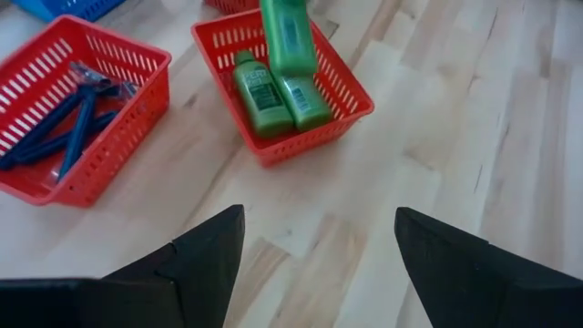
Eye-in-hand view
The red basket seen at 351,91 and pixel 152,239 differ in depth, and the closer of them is pixel 152,239.
